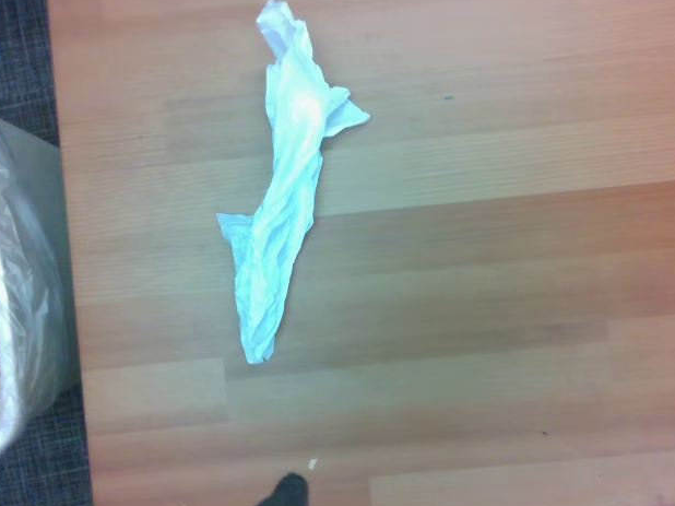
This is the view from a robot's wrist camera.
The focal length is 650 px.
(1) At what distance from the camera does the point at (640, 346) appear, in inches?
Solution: 15.9 inches.
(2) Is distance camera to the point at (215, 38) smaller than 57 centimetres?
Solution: Yes.
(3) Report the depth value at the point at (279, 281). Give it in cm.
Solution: 40.3 centimetres.
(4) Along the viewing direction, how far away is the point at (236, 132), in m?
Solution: 0.411 metres.
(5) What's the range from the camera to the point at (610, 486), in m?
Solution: 0.403 metres.
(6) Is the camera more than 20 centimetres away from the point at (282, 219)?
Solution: Yes.
